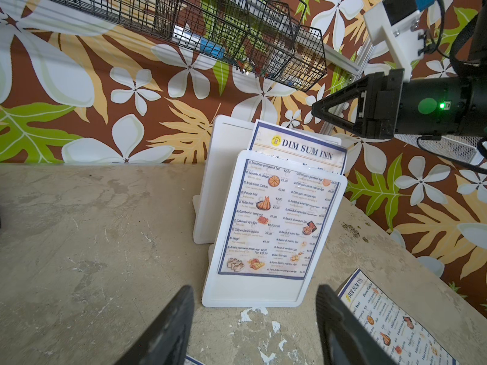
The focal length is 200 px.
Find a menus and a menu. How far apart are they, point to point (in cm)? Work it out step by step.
Menus: at (276, 141), depth ~ 25.8 cm
Menu: at (284, 199), depth ~ 27.5 cm
Gap in the image plane ~ 7.2 cm
Depth gap = 27.5 - 25.8 = 1.7 cm
Total distance = sqrt(gap in the image plane**2 + depth gap**2) = sqrt(7.2**2 + 1.7**2) = 7.4 cm
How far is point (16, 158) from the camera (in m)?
0.40
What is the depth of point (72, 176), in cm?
39.8
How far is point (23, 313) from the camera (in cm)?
22.5
